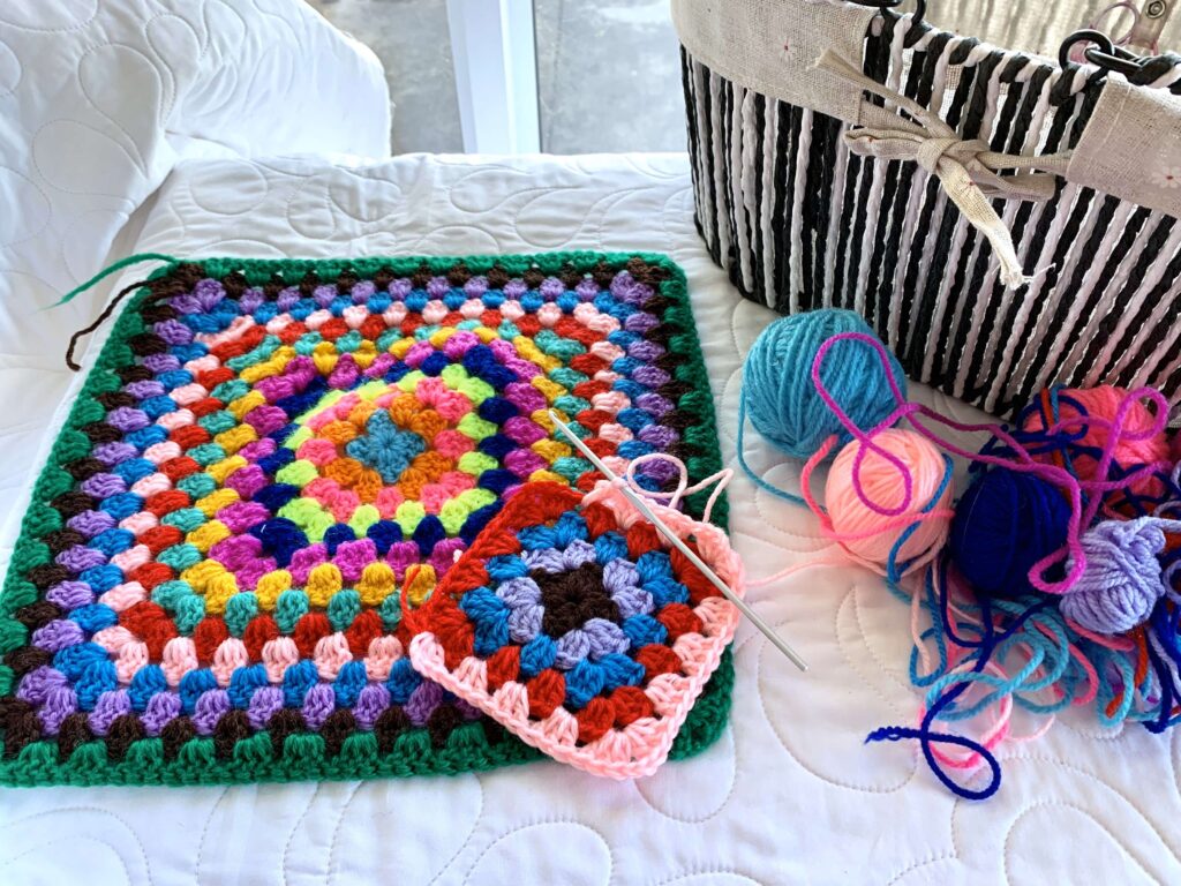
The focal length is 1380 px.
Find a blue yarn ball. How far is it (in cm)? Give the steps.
Position in the image: (796, 390)
Edge pixels: (745, 403), (895, 357)
Span in the image = √((895 - 745)² + (403 - 357)²) = 157 px
True span ≈ 7.7 cm
Depth = focal length · true span / span in the image = 1380 · 7.7 / 157 = 67.7 cm
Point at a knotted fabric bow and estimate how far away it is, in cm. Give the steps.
Position in the image: (948, 160)
Edge pixels: (817, 64), (1029, 279)
Span in the image = √((1029 - 817)² + (279 - 64)²) = 302 px
True span ≈ 13.4 cm
Depth = focal length · true span / span in the image = 1380 · 13.4 / 302 = 61.2 cm
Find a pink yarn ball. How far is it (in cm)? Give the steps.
Position in the image: (1101, 434)
Edge pixels: (1060, 402), (1167, 459)
Span in the image = √((1167 - 1060)² + (459 - 402)²) = 121 px
True span ≈ 5.7 cm
Depth = focal length · true span / span in the image = 1380 · 5.7 / 121 = 65.0 cm
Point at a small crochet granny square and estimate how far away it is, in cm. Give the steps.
Position in the image: (583, 625)
Edge pixels: (410, 623), (736, 625)
Span in the image = √((736 - 410)² + (625 - 623)²) = 326 px
True span ≈ 15.1 cm
Depth = focal length · true span / span in the image = 1380 · 15.1 / 326 = 63.9 cm
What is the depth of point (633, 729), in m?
0.611
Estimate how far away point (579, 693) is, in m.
0.623
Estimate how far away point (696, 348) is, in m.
0.762
